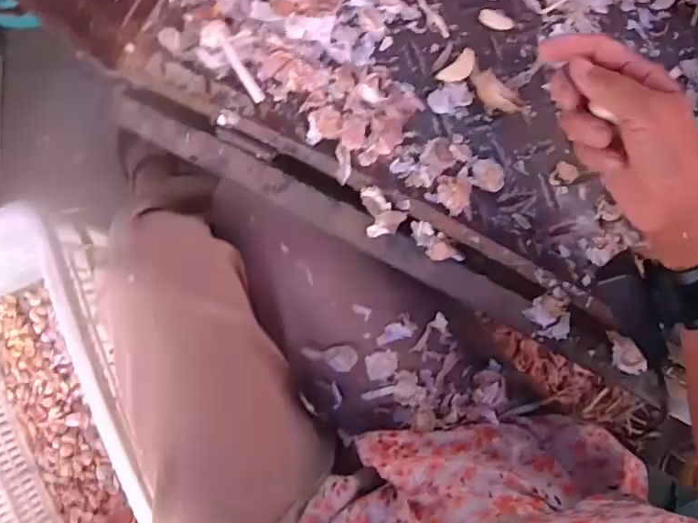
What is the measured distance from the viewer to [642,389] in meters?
0.385

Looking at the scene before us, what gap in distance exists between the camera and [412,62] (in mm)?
383

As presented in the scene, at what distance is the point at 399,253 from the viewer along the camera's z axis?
0.389 meters

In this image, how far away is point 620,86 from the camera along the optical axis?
0.264m

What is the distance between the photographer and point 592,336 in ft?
1.243

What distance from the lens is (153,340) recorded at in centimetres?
35.1
